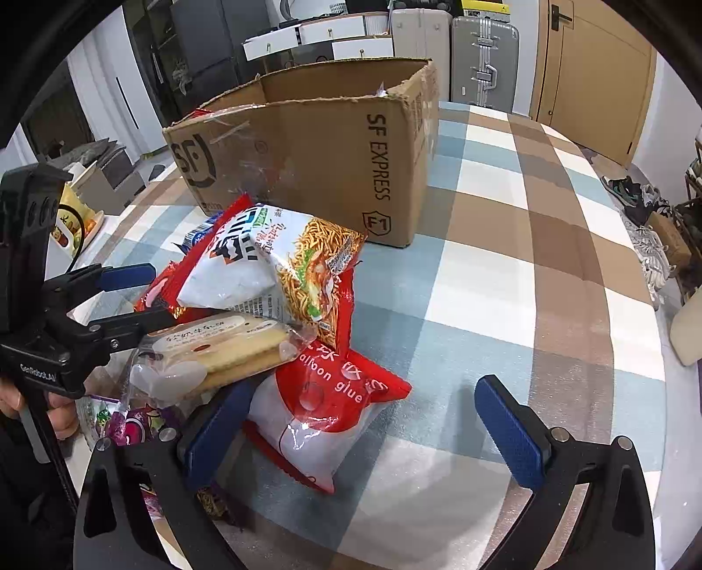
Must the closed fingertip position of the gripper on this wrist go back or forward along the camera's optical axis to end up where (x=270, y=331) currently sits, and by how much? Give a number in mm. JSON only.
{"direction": "back", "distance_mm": 19}

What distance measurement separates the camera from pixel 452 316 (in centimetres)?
16.2

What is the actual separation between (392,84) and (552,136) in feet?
1.109

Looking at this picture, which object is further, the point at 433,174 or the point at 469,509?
the point at 433,174

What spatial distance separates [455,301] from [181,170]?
0.873ft

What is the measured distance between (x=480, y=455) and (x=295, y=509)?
0.100 meters

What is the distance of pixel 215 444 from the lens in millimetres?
72

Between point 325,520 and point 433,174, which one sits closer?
point 325,520

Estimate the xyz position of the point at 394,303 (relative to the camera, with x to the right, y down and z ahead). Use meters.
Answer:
(0.019, 0.000, 0.171)

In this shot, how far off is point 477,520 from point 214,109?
400mm

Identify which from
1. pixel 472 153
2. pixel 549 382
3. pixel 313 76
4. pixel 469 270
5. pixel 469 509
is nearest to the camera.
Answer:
pixel 469 509

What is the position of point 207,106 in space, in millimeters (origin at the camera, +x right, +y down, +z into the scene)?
(-164, -206, 189)

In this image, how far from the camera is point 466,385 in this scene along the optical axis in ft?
0.451

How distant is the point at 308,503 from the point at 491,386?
0.107 m

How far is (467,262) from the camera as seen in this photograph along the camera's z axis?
184 millimetres

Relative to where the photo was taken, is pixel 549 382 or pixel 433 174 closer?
pixel 549 382

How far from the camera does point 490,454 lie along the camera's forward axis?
0.114 m

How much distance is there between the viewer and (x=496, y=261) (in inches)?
7.17

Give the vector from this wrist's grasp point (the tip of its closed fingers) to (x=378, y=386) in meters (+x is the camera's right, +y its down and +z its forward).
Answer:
(0.005, -0.001, -0.018)

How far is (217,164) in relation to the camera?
173mm

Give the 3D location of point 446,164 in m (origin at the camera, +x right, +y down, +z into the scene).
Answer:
(0.092, -0.154, 0.261)

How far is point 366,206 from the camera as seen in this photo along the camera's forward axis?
17.0 cm

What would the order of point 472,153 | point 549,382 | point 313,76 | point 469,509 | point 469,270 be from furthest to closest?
point 472,153 → point 313,76 → point 469,270 → point 549,382 → point 469,509

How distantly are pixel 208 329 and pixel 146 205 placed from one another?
40.8cm

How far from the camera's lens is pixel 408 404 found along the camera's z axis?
0.445 ft

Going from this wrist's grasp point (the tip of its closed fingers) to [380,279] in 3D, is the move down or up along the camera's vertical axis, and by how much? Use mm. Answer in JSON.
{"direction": "up", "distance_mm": 53}

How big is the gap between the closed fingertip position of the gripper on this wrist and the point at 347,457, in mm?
44
